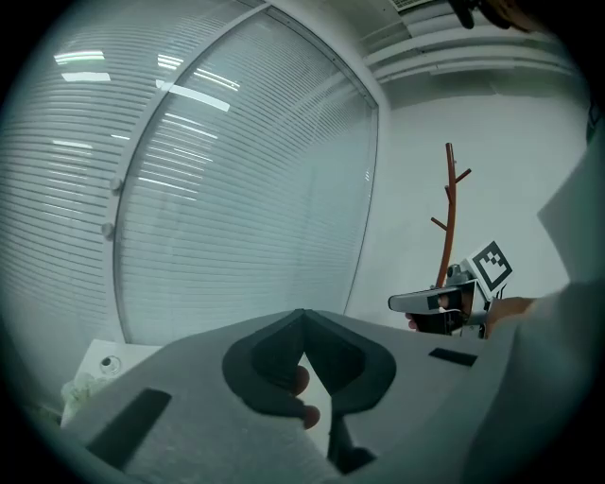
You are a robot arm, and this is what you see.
[INFO] the spot at x=371, y=133-the spot at x=242, y=231 closer to camera: The spot at x=242, y=231
[INFO] the spot at x=224, y=254 depth value: 389 mm
[INFO] the spot at x=435, y=262 distance to camera: 656 mm
[INFO] distance camera to the spot at x=338, y=193: 672 mm
